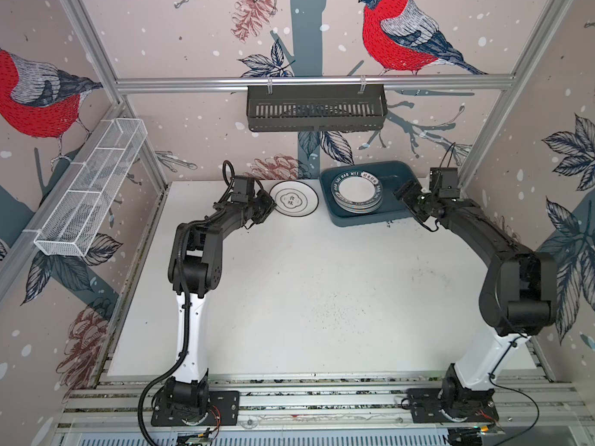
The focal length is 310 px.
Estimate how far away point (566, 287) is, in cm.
77.7
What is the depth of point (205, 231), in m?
0.660
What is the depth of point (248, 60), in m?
0.924
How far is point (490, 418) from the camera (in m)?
0.723
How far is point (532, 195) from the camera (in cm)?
87.8
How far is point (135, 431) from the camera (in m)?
0.690
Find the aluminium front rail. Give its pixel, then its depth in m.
(269, 403), 0.756 m
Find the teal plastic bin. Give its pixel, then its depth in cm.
(340, 216), 107.6 cm
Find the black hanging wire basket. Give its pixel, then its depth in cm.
(295, 108), 107.5 cm
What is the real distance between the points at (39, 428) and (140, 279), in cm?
39.5
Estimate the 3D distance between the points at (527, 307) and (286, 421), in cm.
56.6
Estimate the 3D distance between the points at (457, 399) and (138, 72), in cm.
116.8
